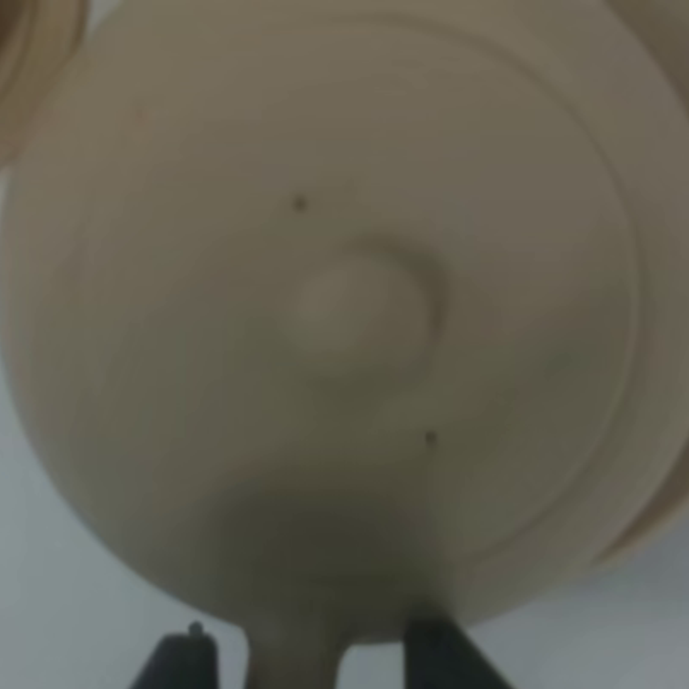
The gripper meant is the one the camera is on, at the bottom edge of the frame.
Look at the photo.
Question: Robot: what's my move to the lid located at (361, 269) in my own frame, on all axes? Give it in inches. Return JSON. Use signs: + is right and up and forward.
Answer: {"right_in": 0.3, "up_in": 1.8, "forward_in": 0.6}

